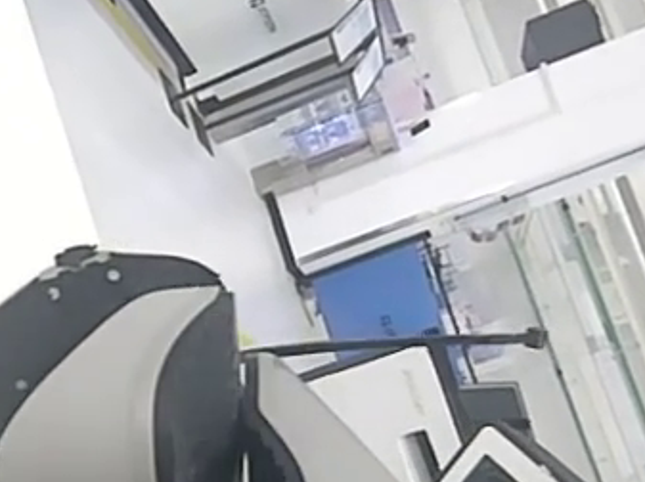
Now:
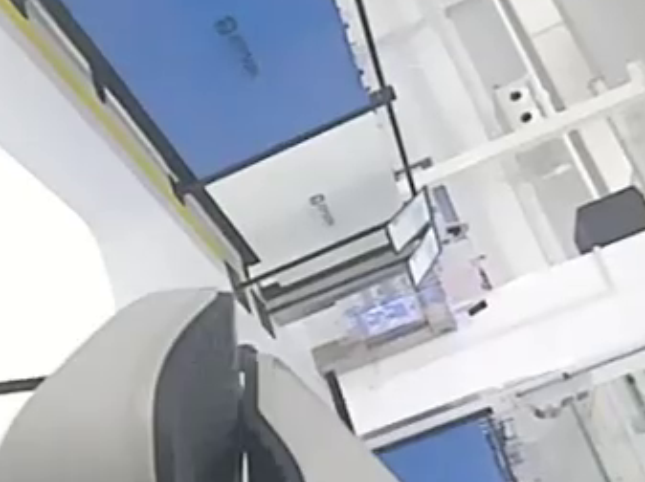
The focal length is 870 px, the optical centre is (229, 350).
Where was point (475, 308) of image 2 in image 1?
[417, 128]
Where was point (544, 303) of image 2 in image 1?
[487, 123]
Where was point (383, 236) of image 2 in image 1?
[326, 45]
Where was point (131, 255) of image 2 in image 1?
[62, 46]
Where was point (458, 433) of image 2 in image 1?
[394, 256]
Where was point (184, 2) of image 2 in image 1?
out of view
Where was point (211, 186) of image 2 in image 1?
out of view
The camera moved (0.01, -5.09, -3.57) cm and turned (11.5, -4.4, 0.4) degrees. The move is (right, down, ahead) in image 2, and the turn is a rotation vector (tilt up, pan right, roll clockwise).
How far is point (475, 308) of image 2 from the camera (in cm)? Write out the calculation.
In image 1: (417, 128)
Lens distortion: small
With the camera's turn undone = (417, 128) rotated by (-11.5, 4.4, -0.4) degrees = (481, 303)
Parallax in x = 481 - 475 = 6 px, too small to triangulate
Estimated depth ≈ 374.9 cm
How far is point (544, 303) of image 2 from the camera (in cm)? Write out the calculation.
In image 1: (487, 123)
Lens distortion: small
With the camera's turn undone = (487, 123) rotated by (-11.5, 4.4, -0.4) degrees = (551, 297)
Parallax in x = 551 - 544 = 7 px, too small to triangulate
Estimated depth ≈ 362.1 cm
